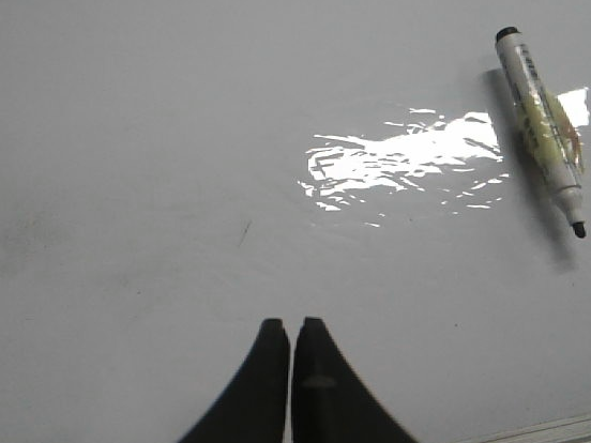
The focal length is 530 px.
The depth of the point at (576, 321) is 26 cm.
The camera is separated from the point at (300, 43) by 35 cm.
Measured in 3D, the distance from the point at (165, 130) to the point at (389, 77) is 14 cm.
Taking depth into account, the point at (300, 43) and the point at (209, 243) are 15 cm apart.
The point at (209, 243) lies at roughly 30 cm from the camera.
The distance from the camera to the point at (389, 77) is 33 cm.
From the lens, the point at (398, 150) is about 31 cm away.
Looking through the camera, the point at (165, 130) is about 33 cm away.
